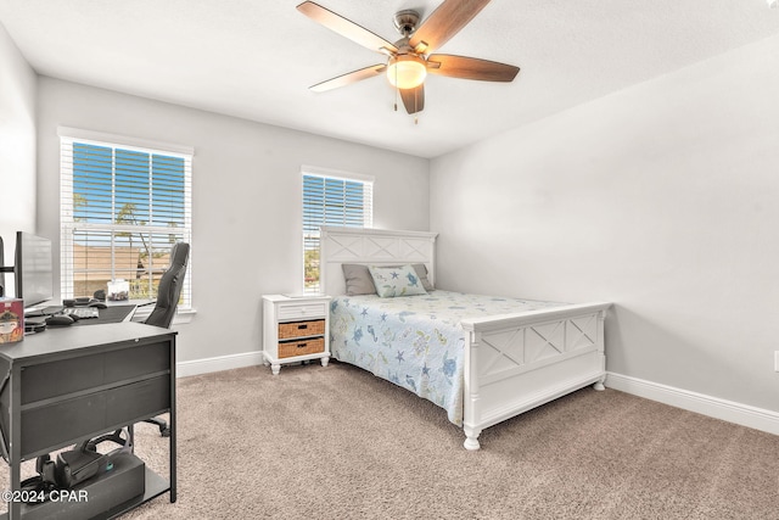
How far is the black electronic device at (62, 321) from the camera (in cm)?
164.5
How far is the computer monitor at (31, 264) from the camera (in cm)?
179.9
